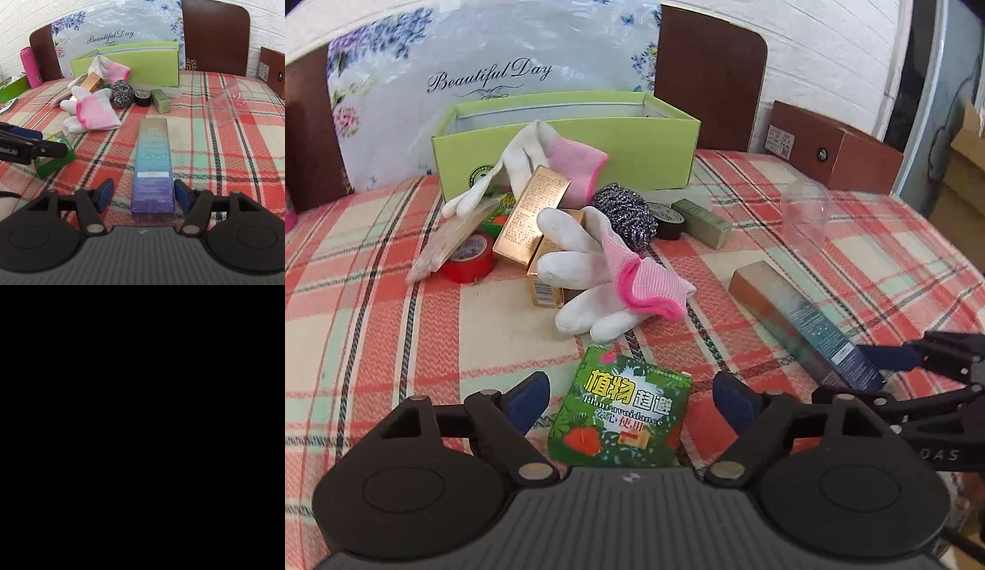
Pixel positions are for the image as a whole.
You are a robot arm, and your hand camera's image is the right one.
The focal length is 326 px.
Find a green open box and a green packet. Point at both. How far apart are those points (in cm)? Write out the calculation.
Green open box: pixel (646, 150), depth ≈ 32.2 cm
Green packet: pixel (624, 410), depth ≈ 15.3 cm
Gap across the image ≈ 21.2 cm
Depth gap = 32.2 - 15.3 = 16.9 cm
Straight-line distance = √(gap across the image² + depth gap²) = √(21.2² + 16.9²) = 27.1 cm
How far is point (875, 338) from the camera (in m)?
0.234
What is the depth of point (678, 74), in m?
0.414
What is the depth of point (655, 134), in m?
0.311
